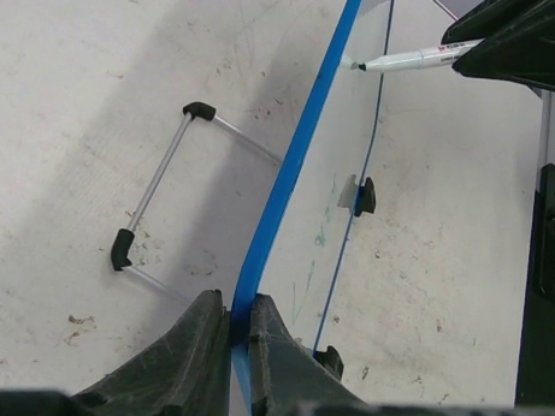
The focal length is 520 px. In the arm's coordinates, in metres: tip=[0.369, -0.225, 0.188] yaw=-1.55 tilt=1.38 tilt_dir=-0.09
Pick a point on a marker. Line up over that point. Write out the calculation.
Marker: pixel (437, 57)
Spot straight below the gripper: (95, 398)
Error right in the image ≈ 0.105 m
Error up in the image ≈ 0.148 m
Image right, in the arm's axes = (cos(yaw), sin(yaw)) = (cos(-1.55), sin(-1.55)) = (0.021, -1.000)
Image up, in the arm's axes = (-sin(yaw), cos(yaw)) = (1.000, 0.021)
Move = error right × image right + error up × image up = 0.105 × (0.021, -1.000) + 0.148 × (1.000, 0.021) = (0.150, -0.102) m
Goal = tip + move = (0.369, -0.225) + (0.150, -0.102) = (0.519, -0.327) m
Distance to move = √(0.150² + (-0.102)²) = 0.181 m
Lined up before moving (within 0.02 m)? 0.181 ≥ 0.02, so no
